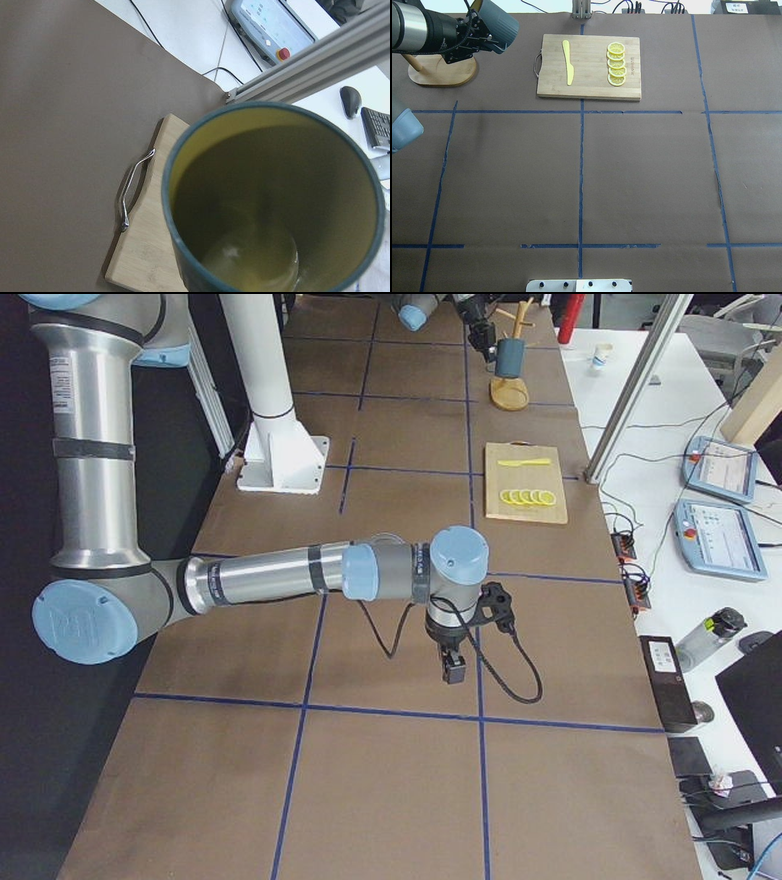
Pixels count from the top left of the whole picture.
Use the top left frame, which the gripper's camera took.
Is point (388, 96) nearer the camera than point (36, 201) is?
No
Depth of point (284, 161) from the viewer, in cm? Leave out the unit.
15.2
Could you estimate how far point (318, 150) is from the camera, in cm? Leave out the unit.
13.8
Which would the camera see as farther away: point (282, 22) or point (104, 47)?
point (282, 22)
